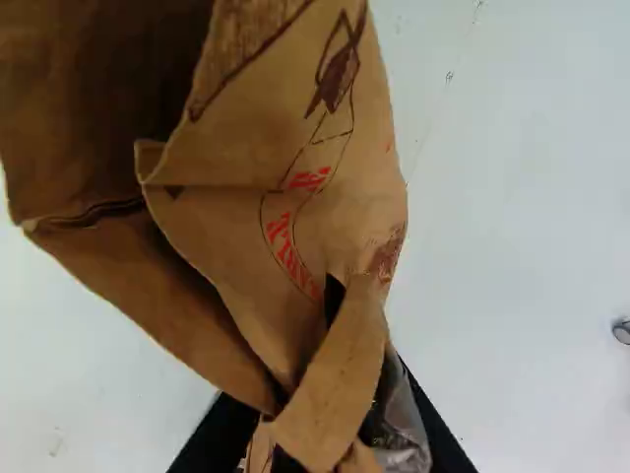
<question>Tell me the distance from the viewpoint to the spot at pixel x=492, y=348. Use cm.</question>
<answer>approximately 71.0 cm</answer>
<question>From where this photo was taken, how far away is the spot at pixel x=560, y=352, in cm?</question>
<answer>approximately 70.5 cm</answer>
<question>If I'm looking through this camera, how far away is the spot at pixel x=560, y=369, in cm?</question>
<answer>approximately 71.0 cm</answer>
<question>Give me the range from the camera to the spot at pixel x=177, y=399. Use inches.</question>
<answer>approximately 29.2 in</answer>
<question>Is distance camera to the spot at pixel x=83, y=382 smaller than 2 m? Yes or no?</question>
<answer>yes</answer>
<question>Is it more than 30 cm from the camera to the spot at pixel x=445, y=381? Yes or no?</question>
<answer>yes</answer>
